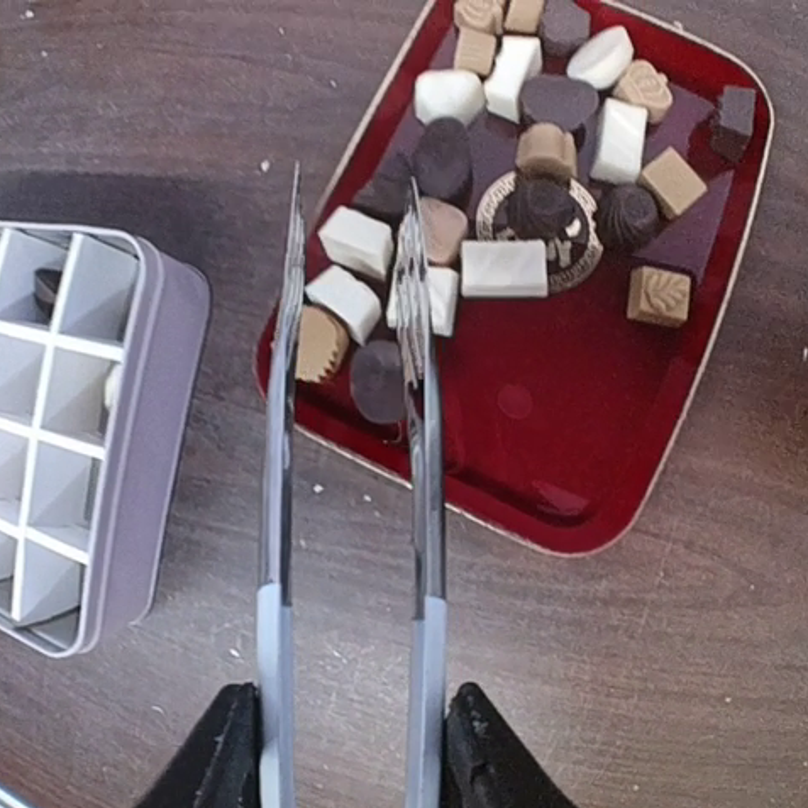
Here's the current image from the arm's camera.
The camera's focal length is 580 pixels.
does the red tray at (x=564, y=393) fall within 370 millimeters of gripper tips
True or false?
true
